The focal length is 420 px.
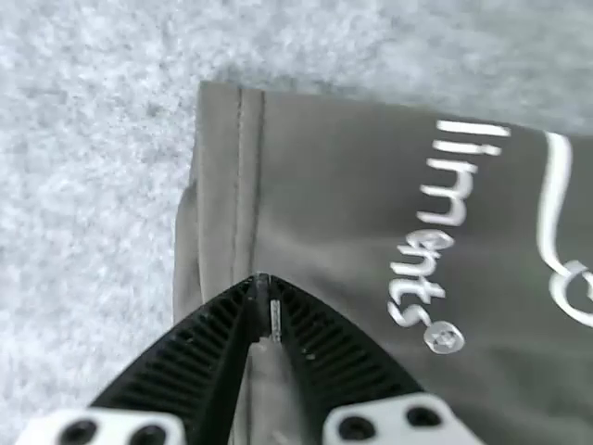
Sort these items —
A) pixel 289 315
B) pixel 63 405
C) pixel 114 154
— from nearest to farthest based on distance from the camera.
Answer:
pixel 289 315
pixel 114 154
pixel 63 405

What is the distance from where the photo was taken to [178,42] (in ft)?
0.396

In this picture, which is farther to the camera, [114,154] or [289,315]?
[114,154]

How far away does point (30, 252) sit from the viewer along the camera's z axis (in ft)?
0.508

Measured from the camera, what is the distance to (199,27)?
119mm

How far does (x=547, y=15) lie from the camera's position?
0.117 m

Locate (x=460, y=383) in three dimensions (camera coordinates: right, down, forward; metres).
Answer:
(0.067, 0.063, 0.161)

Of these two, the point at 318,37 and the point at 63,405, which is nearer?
the point at 318,37

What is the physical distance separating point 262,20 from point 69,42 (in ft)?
0.182

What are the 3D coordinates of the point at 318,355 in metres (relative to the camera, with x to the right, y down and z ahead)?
(0.008, 0.031, 0.095)

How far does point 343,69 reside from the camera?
0.124 metres

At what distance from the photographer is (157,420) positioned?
0.239 ft

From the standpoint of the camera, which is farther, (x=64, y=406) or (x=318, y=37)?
(x=64, y=406)

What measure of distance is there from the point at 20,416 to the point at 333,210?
180 millimetres

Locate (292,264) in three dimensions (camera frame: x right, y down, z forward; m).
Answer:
(0.003, 0.017, 0.148)

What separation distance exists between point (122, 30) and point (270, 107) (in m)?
0.046

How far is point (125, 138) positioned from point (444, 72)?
0.327ft

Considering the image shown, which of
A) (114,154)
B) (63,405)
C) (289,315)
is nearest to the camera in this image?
(289,315)

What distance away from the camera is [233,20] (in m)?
0.118

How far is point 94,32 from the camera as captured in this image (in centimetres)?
12.0

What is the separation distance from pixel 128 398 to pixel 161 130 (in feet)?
0.266

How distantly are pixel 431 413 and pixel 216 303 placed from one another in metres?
0.061

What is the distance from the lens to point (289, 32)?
120 mm
